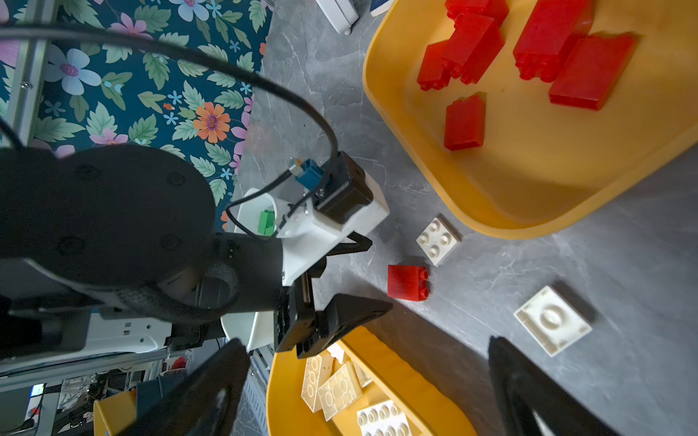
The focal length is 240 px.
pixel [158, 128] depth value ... 65 centimeters
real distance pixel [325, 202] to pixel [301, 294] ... 8 centimeters
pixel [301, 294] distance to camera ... 19 centimeters
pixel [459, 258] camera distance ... 23 centimeters
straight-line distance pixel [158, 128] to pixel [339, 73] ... 55 centimeters
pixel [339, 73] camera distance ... 42 centimeters
